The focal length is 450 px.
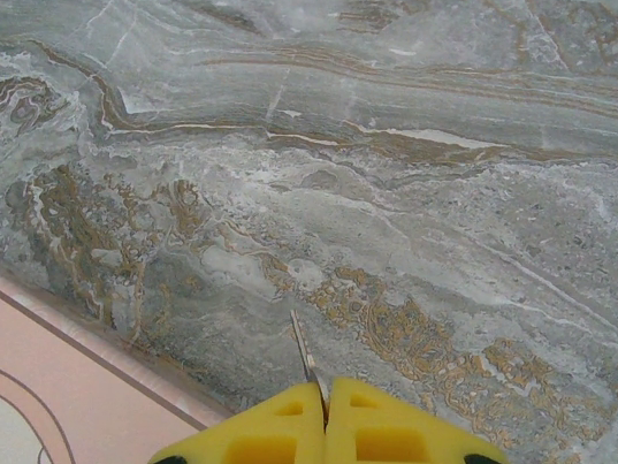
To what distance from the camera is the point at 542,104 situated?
222mm

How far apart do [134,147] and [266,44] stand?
0.09 metres

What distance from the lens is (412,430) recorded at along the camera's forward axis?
0.231 ft

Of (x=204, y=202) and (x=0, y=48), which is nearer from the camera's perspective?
(x=204, y=202)

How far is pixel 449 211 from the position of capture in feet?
0.67

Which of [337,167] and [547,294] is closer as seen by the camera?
[547,294]

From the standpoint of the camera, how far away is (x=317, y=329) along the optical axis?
18.7 cm

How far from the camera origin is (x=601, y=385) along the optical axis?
0.17m

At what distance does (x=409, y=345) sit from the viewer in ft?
0.59

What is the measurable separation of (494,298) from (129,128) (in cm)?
20.0

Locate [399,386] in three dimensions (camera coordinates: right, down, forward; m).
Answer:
(0.036, 0.061, 0.175)

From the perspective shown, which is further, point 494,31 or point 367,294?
point 494,31

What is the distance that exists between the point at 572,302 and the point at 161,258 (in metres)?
0.18

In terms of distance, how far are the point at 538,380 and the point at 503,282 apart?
1.59 inches

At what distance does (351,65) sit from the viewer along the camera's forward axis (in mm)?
244

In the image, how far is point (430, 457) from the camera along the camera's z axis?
0.06 meters

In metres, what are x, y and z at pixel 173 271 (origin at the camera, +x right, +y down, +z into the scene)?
(-0.061, 0.018, 0.204)

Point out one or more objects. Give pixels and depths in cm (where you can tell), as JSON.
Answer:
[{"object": "table", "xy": [433, 167], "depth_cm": 21.3}, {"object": "key", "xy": [306, 360]}]
